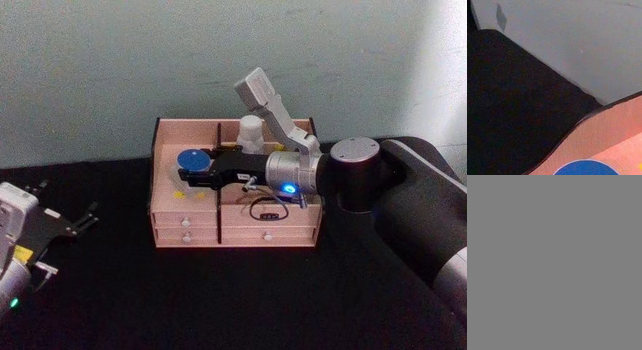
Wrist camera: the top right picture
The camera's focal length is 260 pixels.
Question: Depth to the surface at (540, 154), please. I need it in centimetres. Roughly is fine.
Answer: Looks like 38 centimetres.

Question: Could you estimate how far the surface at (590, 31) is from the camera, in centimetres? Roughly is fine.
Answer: It's roughly 42 centimetres from the lens.

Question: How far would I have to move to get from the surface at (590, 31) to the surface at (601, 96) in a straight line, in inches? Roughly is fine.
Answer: Roughly 5 inches in a straight line.

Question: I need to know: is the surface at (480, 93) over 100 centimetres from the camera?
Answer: No

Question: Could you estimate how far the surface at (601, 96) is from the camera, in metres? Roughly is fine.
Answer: The surface at (601, 96) sits about 0.46 metres away.

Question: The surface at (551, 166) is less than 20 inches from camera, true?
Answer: Yes

